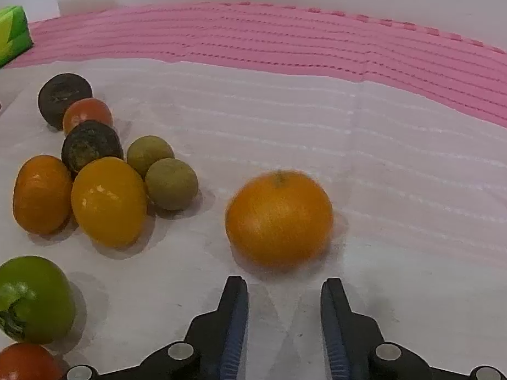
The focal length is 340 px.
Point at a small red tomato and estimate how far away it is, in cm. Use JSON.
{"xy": [87, 113], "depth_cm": 16.7}
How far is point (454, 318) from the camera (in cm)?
12.1
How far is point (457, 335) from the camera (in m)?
0.116
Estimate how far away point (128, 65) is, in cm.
25.2
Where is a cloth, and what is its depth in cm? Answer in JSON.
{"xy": [418, 168], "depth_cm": 17.5}
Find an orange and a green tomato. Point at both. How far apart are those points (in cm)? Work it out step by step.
Orange: at (279, 217), depth ≈ 11.4 cm
Green tomato: at (29, 297), depth ≈ 9.1 cm
Offset in the image plane ≈ 9.3 cm
Depth offset = 11.4 - 9.1 = 2.3 cm
Distance = sqrt(offset in the image plane^2 + depth offset^2) = sqrt(9.3^2 + 2.3^2) = 9.6 cm
